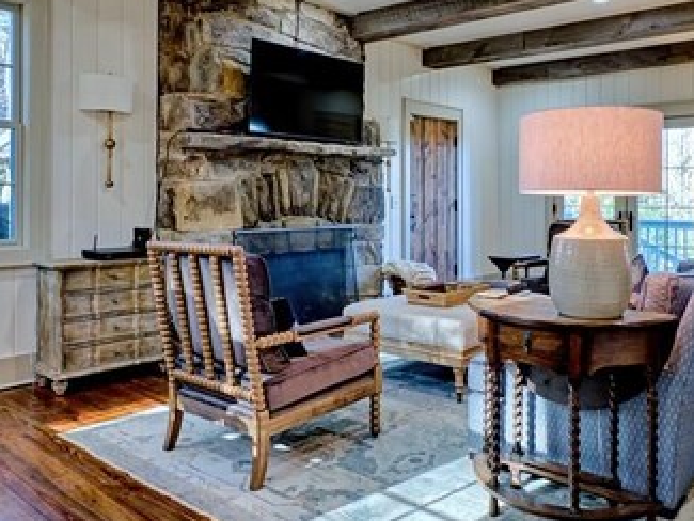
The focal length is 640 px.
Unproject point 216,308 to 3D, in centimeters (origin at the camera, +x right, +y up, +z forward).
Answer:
(-52, -18, 268)

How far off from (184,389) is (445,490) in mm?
1250

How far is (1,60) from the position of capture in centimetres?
406

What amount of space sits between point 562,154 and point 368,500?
58.5 inches

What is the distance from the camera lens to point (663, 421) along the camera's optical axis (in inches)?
88.9

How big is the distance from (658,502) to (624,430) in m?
0.26

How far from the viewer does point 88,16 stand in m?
4.26

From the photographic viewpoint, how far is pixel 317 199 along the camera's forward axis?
5626 mm

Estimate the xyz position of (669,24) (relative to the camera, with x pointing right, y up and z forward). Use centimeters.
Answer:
(277, 202, 507)

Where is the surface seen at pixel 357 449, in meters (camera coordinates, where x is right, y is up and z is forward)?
(0.06, -0.85, 3.01)

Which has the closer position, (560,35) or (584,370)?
(584,370)

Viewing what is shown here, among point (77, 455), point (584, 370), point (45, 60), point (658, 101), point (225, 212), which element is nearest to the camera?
point (584, 370)

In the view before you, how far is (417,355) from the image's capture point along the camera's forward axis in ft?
12.3

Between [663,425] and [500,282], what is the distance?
7.66ft

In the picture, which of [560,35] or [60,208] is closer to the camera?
[60,208]

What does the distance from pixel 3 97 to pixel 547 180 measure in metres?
3.47

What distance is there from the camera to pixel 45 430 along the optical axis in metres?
3.45

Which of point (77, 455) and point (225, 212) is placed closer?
point (77, 455)

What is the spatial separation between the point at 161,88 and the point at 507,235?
473 cm

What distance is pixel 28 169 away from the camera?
4154 millimetres

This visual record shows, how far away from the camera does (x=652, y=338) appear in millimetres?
2111

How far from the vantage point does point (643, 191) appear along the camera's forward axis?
2116 mm

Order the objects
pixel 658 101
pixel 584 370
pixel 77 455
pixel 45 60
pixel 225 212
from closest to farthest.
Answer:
1. pixel 584 370
2. pixel 77 455
3. pixel 45 60
4. pixel 225 212
5. pixel 658 101
